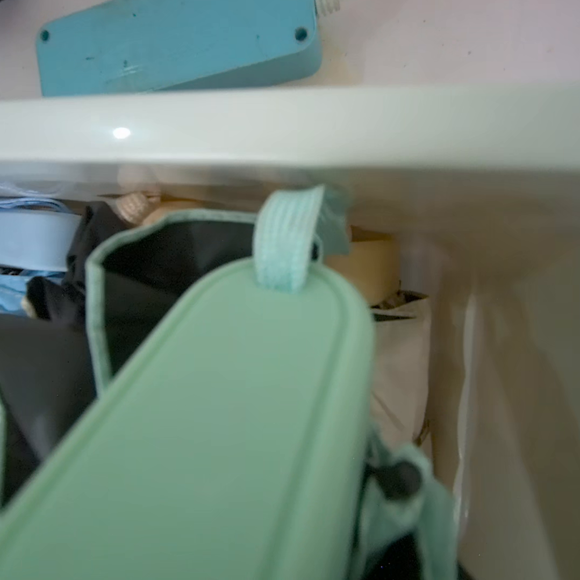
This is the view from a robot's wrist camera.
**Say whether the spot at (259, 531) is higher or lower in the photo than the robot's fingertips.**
lower

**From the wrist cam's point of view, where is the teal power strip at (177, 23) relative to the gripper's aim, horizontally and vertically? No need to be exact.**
left by 52 mm / up by 105 mm

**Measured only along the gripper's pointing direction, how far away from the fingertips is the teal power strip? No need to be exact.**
about 152 mm

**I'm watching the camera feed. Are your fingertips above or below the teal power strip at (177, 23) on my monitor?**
below

